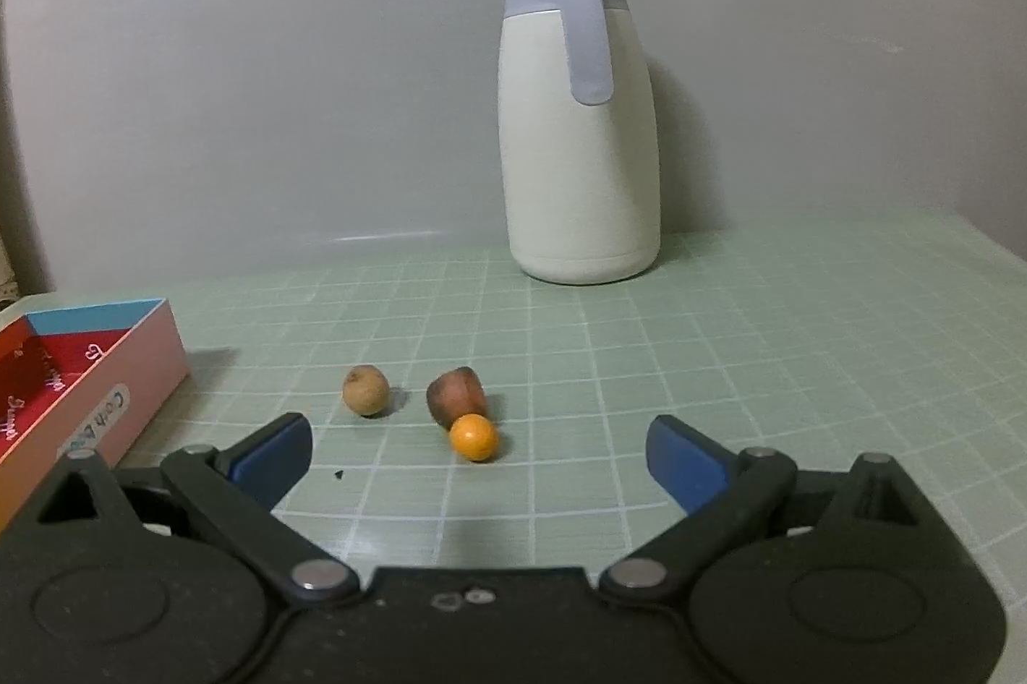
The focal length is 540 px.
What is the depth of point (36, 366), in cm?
33.3
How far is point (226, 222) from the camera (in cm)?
57.3
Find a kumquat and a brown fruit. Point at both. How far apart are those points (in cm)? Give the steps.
Kumquat: pixel (473, 436), depth ≈ 23.5 cm
Brown fruit: pixel (455, 395), depth ≈ 25.1 cm
Gap across the image ≈ 1.8 cm
Depth gap = 25.1 - 23.5 = 1.6 cm
Distance = √(gap across the image² + depth gap²) = √(1.8² + 1.6²) = 2.4 cm
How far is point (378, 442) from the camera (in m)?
0.26
